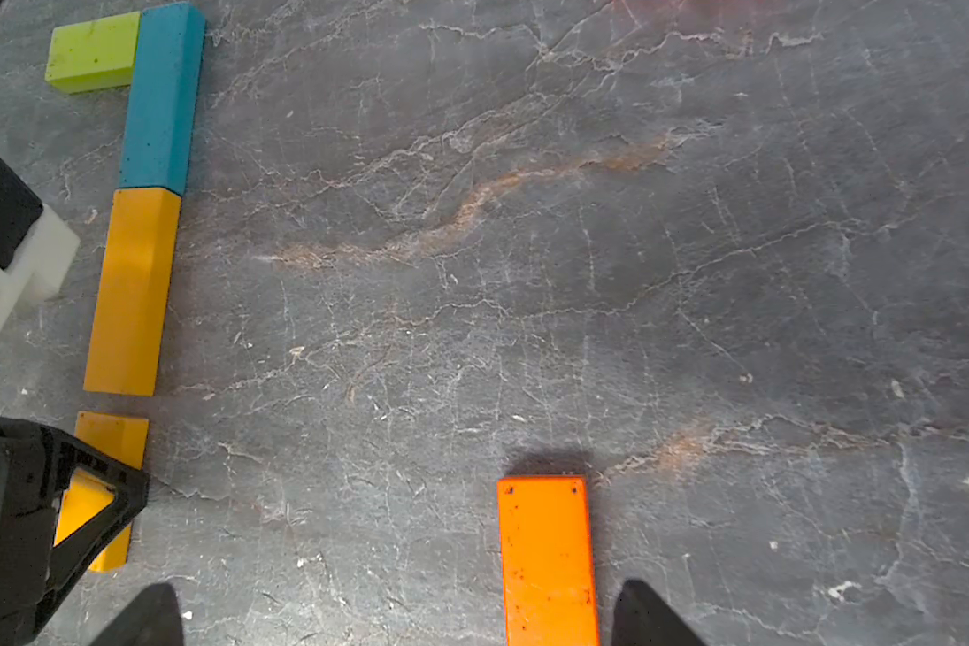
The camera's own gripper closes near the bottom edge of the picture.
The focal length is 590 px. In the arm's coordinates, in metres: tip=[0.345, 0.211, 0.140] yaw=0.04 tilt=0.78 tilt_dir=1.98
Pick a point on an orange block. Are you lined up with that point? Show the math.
Orange block: at (550, 633)
Going straight down, the gripper lands at: (514, 540)
Offset right in the picture ≈ 0.011 m
Offset up in the picture ≈ -0.026 m
Picture right, in the arm's axes = (cos(yaw), sin(yaw)) = (cos(0.04), sin(0.04)) = (0.999, 0.040)
Picture up, in the arm's axes = (-sin(yaw), cos(yaw)) = (-0.040, 0.999)
Move = offset right · picture right + offset up · picture up = 0.011 · (0.999, 0.040) + (-0.026) · (-0.040, 0.999) = (0.012, -0.026) m
Target = tip + move = (0.345, 0.211) + (0.012, -0.026) = (0.357, 0.185) m
Length of the move = √(0.012² + (-0.026)²) = 0.029 m
Lined up (within 0.02 m)? 0.029 ≥ 0.02, so no
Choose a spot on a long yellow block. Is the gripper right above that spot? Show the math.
Long yellow block: at (132, 288)
Going straight down, the gripper lands at: (514, 540)
Offset right in the picture ≈ -0.172 m
Offset up in the picture ≈ 0.094 m
Picture right, in the arm's axes = (cos(yaw), sin(yaw)) = (cos(0.04), sin(0.04)) = (0.999, 0.040)
Picture up, in the arm's axes = (-sin(yaw), cos(yaw)) = (-0.040, 0.999)
Move = offset right · picture right + offset up · picture up = -0.172 · (0.999, 0.040) + 0.094 · (-0.040, 0.999) = (-0.176, 0.087) m
Target = tip + move = (0.345, 0.211) + (-0.176, 0.087) = (0.169, 0.298) m
Length of the move = √((-0.176)² + 0.087²) = 0.196 m
Lined up (within 0.02 m)? 0.196 ≥ 0.02, so no
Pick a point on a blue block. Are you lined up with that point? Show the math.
Blue block: at (163, 95)
Going straight down, the gripper lands at: (514, 540)
Offset right in the picture ≈ -0.161 m
Offset up in the picture ≈ 0.183 m
Picture right, in the arm's axes = (cos(yaw), sin(yaw)) = (cos(0.04), sin(0.04)) = (0.999, 0.040)
Picture up, in the arm's axes = (-sin(yaw), cos(yaw)) = (-0.040, 0.999)
Move = offset right · picture right + offset up · picture up = -0.161 · (0.999, 0.040) + 0.183 · (-0.040, 0.999) = (-0.168, 0.176) m
Target = tip + move = (0.345, 0.211) + (-0.168, 0.176) = (0.177, 0.387) m
Length of the move = √((-0.168)² + 0.176²) = 0.243 m
Lined up (within 0.02 m)? 0.243 ≥ 0.02, so no
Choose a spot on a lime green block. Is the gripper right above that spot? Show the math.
Lime green block: at (95, 50)
Going straight down, the gripper lands at: (514, 540)
Offset right in the picture ≈ -0.208 m
Offset up in the picture ≈ 0.214 m
Picture right, in the arm's axes = (cos(yaw), sin(yaw)) = (cos(0.04), sin(0.04)) = (0.999, 0.040)
Picture up, in the arm's axes = (-sin(yaw), cos(yaw)) = (-0.040, 0.999)
Move = offset right · picture right + offset up · picture up = -0.208 · (0.999, 0.040) + 0.214 · (-0.040, 0.999) = (-0.216, 0.205) m
Target = tip + move = (0.345, 0.211) + (-0.216, 0.205) = (0.129, 0.416) m
Length of the move = √((-0.216)² + 0.205²) = 0.298 m
Lined up (within 0.02 m)? 0.298 ≥ 0.02, so no
